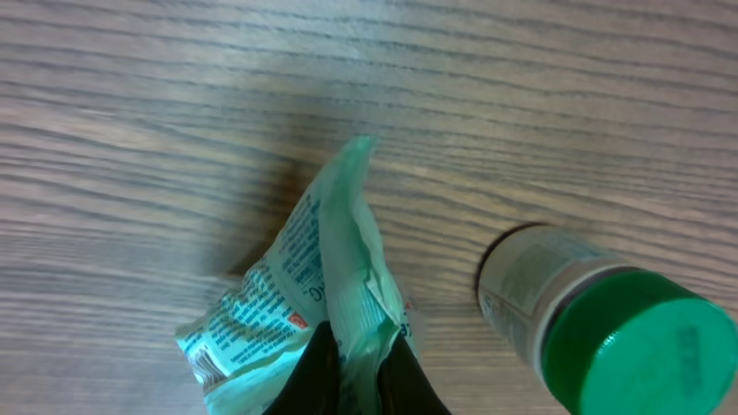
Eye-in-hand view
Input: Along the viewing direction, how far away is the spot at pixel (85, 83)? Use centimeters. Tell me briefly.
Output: Depth: 15.1 centimetres.
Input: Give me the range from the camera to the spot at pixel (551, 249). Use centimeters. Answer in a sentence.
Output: The spot at pixel (551, 249) sits about 17.2 centimetres away.
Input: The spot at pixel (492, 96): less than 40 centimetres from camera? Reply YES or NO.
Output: YES
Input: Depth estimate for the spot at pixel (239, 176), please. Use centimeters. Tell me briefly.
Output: 17.1 centimetres or so.
